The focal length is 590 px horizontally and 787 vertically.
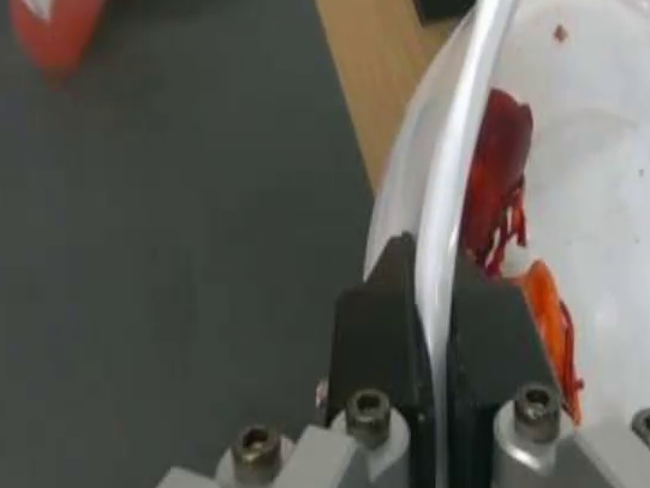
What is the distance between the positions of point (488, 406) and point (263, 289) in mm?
460

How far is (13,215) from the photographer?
462 mm

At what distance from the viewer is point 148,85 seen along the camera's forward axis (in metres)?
0.53

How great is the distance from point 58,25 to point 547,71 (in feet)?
1.27

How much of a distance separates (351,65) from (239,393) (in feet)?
0.98

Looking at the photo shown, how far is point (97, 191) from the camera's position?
49.4 cm

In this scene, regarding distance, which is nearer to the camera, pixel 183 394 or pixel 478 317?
pixel 478 317

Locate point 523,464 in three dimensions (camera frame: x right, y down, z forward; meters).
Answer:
(0.030, 0.025, 0.086)

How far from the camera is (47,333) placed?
457mm

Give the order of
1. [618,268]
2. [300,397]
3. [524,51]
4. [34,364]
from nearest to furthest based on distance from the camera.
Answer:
[524,51] < [618,268] < [34,364] < [300,397]

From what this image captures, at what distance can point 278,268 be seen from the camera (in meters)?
0.56

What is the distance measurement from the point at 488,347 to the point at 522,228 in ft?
0.30

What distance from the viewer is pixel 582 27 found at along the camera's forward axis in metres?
0.18

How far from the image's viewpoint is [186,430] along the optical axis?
491 millimetres

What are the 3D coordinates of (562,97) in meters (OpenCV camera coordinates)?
(0.080, -0.037, 0.187)

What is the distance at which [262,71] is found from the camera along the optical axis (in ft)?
1.94

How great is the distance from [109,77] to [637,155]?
44.3 cm

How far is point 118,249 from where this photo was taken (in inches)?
19.40

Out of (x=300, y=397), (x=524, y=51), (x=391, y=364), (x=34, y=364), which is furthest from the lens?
(x=300, y=397)

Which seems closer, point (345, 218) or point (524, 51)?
point (524, 51)

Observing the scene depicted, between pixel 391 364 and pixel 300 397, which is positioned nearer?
pixel 391 364

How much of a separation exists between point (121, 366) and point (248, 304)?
0.11 m

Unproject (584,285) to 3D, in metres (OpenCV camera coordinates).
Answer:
(0.091, 0.011, 0.197)
